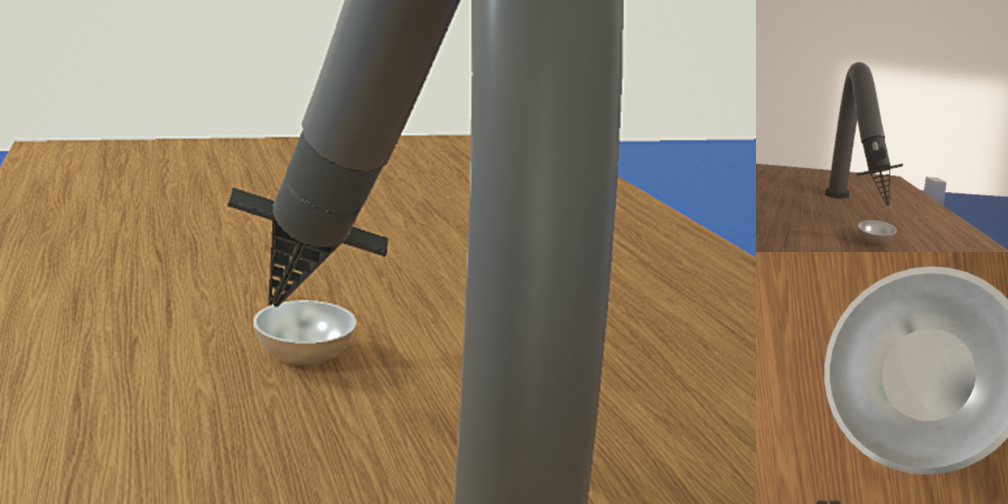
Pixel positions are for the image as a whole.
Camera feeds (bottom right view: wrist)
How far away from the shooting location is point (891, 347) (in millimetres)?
200

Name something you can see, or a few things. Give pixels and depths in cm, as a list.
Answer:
- bowl [929, 370]: 19.5 cm

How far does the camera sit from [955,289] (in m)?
0.174

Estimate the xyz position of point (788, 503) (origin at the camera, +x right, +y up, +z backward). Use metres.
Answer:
(-0.060, -0.080, -0.215)

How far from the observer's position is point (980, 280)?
16.0 centimetres

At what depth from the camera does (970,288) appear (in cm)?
16.7

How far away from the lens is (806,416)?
21.5 centimetres

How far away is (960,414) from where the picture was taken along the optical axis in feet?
0.618

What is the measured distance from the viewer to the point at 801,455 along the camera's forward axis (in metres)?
0.215

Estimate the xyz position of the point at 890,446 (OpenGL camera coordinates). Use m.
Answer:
(0.004, -0.035, -0.181)

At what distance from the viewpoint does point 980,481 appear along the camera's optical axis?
190 millimetres
